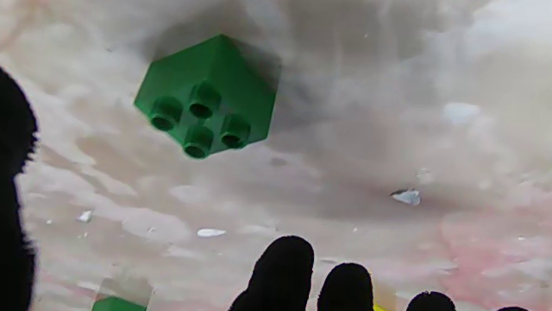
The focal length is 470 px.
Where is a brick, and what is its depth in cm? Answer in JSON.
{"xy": [207, 96], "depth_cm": 14.0}
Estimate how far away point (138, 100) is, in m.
0.150
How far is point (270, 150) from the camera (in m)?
0.198
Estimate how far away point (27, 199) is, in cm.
26.0
